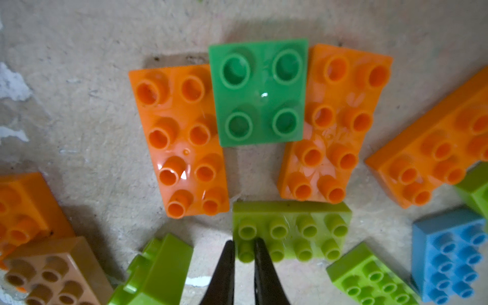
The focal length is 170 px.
Would choosing the blue brick at [441, 273] be an error if the request was for whichever of the blue brick at [441, 273] and the orange brick at [348, 77] is further left in the image? -> yes
If this image were split down the middle into two tiles, which tile would lack the lime green brick at [158, 268], left or right? -> right
Scanning this photo from top to bottom, which do you reach first, the lime green brick at [158, 268] or the orange brick at [348, 77]? -> the orange brick
Sweeping your gaze from the left side of the picture, which of the lime green brick at [158, 268] or the orange brick at [348, 77] would you notice later? -> the orange brick
Treating the picture as a map oriented with south at the top, which is further south: the orange brick at [348, 77] or the lime green brick at [158, 268]? -> the orange brick
If a second camera were placed far out along the first camera's view direction, facing back at it, which object would it see as more distant, the orange brick at [348, 77] or the blue brick at [441, 273]? -> the orange brick
